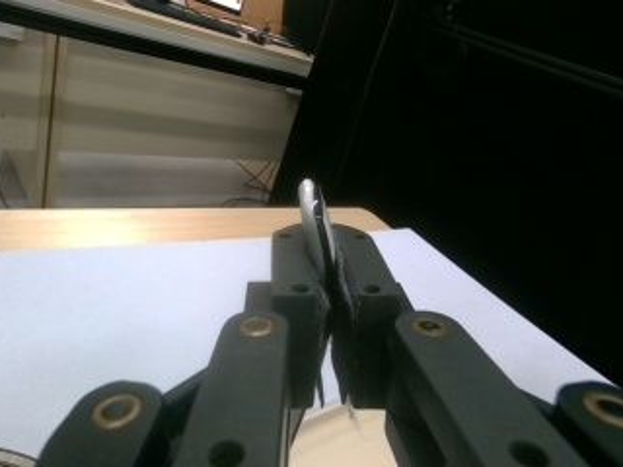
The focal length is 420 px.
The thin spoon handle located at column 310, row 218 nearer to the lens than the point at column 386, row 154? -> Yes.
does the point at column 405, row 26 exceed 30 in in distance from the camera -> Yes.
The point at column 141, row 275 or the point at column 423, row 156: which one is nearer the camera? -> The point at column 141, row 275.
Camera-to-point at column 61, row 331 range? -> Around 11.6 in.
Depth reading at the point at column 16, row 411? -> Around 9.4 in.
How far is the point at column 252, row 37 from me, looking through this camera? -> Around 62.6 in.
